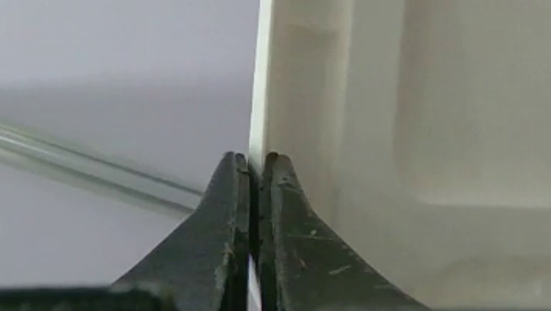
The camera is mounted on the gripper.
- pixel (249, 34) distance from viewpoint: 0.623m.
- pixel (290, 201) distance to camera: 0.114m.
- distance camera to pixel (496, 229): 0.157m.
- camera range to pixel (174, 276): 0.084m.
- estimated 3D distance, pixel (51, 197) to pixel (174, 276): 0.615m.
